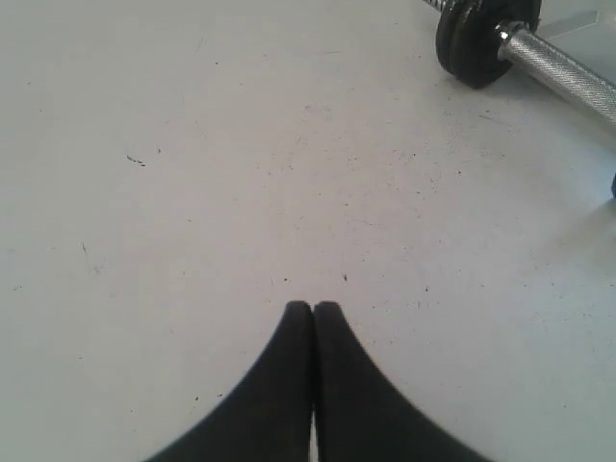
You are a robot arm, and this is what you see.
pixel (584, 375) distance to camera (cm) = 24.1
pixel (277, 261) distance to camera (cm) = 25.9
pixel (434, 275) distance to camera (cm) = 26.8
pixel (38, 119) distance to camera (cm) = 30.6
pixel (287, 234) distance to camera (cm) = 27.3
pixel (505, 269) distance to camera (cm) = 27.8
